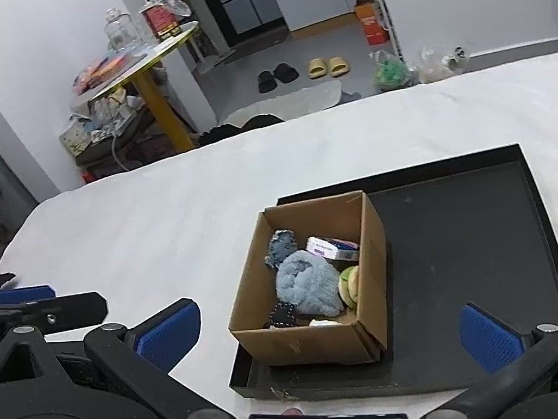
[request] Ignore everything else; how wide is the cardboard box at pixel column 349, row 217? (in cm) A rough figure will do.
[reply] It measures about 18 centimetres.
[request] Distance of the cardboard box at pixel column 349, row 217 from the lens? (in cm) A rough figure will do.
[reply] Estimated at 55 centimetres.
